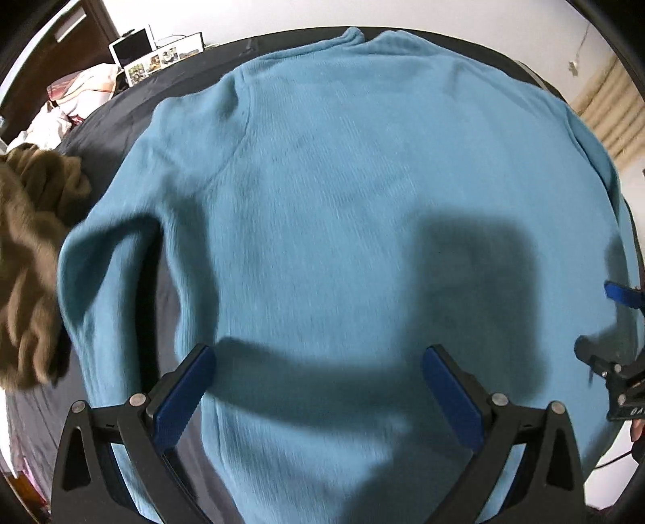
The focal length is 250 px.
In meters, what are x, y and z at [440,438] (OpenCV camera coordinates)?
(0.068, 0.092, 0.104)

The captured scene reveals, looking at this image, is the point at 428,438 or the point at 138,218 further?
the point at 138,218

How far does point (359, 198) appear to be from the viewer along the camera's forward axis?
0.138m

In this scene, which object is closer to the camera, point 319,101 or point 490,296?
point 490,296

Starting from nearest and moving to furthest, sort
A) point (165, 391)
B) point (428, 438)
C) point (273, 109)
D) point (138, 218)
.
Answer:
1. point (165, 391)
2. point (428, 438)
3. point (138, 218)
4. point (273, 109)

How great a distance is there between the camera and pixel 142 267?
140mm

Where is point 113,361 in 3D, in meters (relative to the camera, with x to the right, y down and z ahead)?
(-0.124, 0.053, 0.105)

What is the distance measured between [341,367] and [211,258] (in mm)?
92

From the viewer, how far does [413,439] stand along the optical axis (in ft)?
0.346

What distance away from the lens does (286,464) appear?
104mm

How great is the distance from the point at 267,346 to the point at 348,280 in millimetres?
54

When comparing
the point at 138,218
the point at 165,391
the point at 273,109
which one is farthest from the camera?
the point at 273,109

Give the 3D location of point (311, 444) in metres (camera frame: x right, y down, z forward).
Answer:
(-0.003, 0.088, 0.107)

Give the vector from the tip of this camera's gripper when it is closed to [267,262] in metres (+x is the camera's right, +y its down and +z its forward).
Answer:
(-0.027, -0.041, 0.001)

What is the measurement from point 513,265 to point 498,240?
2.0cm

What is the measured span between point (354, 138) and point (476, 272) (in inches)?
4.60

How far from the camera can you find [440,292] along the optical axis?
0.125 meters

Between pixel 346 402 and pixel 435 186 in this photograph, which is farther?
pixel 435 186

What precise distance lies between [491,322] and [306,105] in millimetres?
197

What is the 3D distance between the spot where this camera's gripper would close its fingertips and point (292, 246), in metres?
0.052

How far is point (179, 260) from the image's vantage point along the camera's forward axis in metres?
0.124

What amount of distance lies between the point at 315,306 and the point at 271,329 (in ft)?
0.084

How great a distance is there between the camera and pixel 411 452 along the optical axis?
4.05 inches

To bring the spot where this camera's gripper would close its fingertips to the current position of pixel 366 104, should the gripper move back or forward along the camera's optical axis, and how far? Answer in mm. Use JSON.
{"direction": "forward", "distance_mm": 28}

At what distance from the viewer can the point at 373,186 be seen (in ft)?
0.459

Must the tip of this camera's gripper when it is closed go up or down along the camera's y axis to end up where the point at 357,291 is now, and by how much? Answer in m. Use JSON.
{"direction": "up", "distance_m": 0.026}

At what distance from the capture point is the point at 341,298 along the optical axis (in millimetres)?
126
